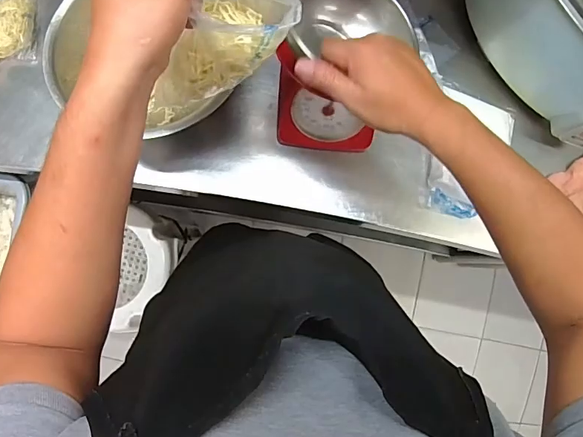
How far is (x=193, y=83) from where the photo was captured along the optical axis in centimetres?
40.9

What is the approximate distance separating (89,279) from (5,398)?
0.112 m

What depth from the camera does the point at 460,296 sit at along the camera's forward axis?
156.5 cm

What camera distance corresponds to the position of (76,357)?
319 millimetres

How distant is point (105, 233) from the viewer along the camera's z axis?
32.4 centimetres

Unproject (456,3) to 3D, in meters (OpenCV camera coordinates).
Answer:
(0.307, -0.393, 0.722)

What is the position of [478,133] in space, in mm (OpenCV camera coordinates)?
(179, -84, 404)

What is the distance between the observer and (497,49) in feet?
2.160

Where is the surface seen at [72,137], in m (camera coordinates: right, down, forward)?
(-0.146, -0.059, 0.282)

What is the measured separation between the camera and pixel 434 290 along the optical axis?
154.9 cm

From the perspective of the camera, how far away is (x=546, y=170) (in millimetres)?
731

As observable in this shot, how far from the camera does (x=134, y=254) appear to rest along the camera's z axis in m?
1.012

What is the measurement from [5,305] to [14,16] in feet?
1.850

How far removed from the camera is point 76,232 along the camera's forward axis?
0.992 feet
